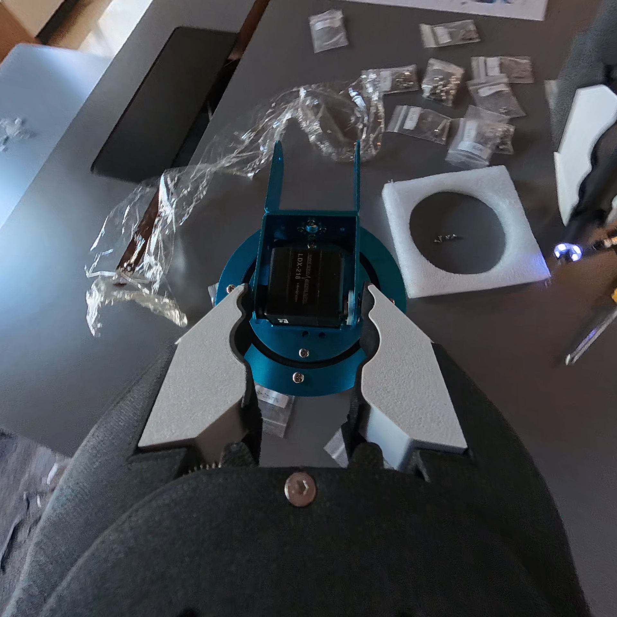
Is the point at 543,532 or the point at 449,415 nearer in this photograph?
the point at 543,532

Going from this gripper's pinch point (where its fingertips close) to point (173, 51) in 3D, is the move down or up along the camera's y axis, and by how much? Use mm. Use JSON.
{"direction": "up", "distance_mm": 332}

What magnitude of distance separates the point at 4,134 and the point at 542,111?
177.4cm

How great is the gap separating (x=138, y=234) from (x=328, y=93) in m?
0.263

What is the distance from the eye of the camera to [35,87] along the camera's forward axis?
3.710ft

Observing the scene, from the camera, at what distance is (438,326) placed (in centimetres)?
22.8

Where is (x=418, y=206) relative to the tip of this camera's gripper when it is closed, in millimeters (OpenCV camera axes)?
(111, -88, 107)

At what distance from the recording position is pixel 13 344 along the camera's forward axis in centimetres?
25.2

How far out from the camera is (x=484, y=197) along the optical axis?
248 millimetres

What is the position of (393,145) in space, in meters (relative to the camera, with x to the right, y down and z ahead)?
(0.092, -0.177, 0.281)

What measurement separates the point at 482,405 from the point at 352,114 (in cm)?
33.1

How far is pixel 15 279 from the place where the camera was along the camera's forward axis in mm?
272

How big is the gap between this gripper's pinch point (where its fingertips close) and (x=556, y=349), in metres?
0.220

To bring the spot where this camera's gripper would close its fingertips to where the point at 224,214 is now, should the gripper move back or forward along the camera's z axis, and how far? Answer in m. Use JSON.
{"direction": "forward", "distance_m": 0.121}

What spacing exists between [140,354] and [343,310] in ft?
0.678

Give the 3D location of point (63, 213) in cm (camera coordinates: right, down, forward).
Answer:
(-27.5, -10.7, 29.0)

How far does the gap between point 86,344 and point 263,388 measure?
17.8 centimetres

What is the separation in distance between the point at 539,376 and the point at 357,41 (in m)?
0.428

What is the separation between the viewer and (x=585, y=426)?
198 mm

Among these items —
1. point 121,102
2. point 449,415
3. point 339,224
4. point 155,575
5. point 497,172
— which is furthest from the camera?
point 121,102

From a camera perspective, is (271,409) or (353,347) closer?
(353,347)

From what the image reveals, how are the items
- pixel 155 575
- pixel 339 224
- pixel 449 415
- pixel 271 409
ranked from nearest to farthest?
pixel 155 575, pixel 449 415, pixel 339 224, pixel 271 409

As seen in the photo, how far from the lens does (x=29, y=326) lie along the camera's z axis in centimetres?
25.6

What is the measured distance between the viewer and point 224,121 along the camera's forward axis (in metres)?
0.308

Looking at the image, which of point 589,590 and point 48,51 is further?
point 48,51

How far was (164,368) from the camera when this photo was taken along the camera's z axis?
0.082 m

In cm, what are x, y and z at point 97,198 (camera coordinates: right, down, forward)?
(-23.8, -12.4, 29.2)
